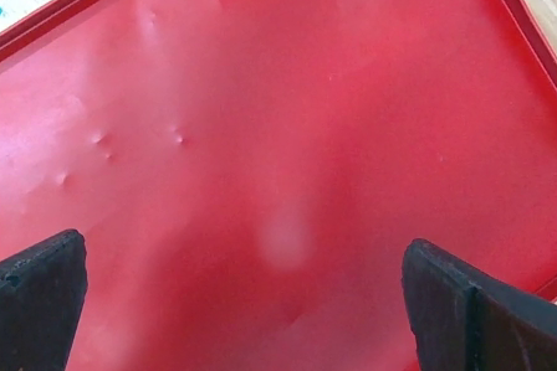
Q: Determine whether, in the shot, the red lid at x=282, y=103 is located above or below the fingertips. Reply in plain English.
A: The red lid at x=282, y=103 appears above the fingertips in the shot.
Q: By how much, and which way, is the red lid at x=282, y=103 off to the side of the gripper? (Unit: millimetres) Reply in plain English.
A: The horizontal offset in the image from the tool tip to the red lid at x=282, y=103 is 13 millimetres to the right.
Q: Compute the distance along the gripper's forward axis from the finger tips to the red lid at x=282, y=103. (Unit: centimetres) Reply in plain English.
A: Moving straight along its axis, the tool tip reaches the level of the red lid at x=282, y=103 after 7.4 centimetres.
